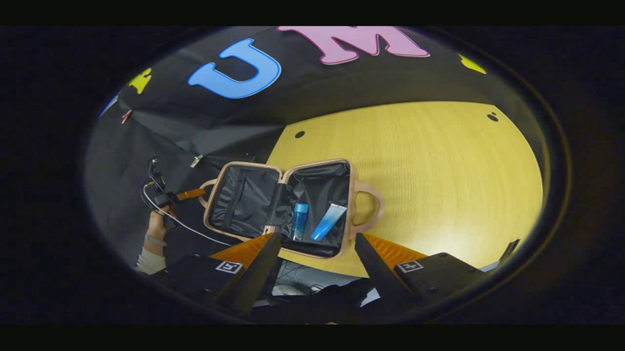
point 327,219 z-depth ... 15 in
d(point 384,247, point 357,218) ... 10 in
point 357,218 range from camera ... 14 in
